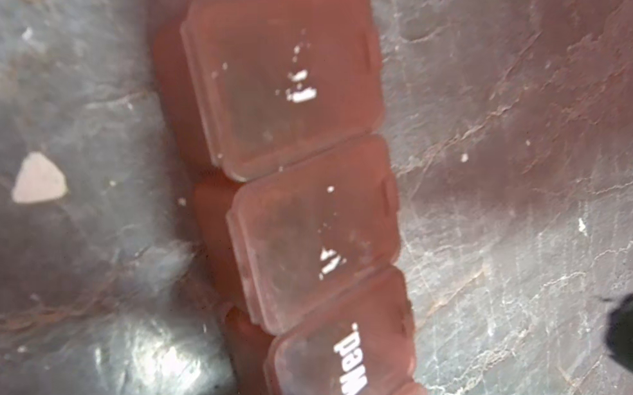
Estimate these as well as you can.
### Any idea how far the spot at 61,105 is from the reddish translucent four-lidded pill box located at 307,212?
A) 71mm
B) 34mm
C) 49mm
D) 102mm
C) 49mm

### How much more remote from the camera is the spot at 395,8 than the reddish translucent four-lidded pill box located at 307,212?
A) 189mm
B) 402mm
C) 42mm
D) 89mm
C) 42mm

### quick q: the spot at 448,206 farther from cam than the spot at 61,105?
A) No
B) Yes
B) Yes

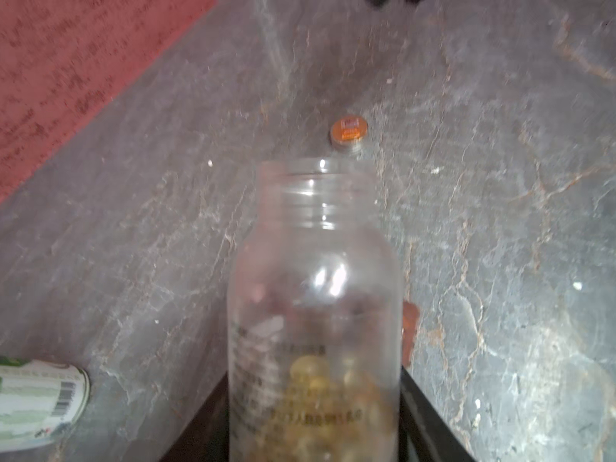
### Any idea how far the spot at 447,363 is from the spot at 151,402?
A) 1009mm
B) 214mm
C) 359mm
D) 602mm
B) 214mm

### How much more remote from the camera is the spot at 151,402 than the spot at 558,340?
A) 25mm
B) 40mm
B) 40mm

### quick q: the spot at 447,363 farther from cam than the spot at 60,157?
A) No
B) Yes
A) No

